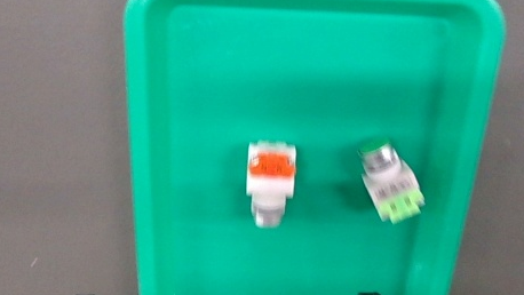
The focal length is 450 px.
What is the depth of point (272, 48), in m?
0.336
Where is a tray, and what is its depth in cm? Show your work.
Location: (197, 82)
Opposite edges: (130, 163), (474, 177)
Apparent span = sqrt((474 - 130)**2 + (177 - 163)**2) = 344 px
Actual span ~ 26.4 cm
Depth = focal length * actual span / apparent span = 450 * 26.4 / 344 = 34.5 cm
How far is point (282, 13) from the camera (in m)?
0.327
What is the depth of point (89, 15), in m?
0.329
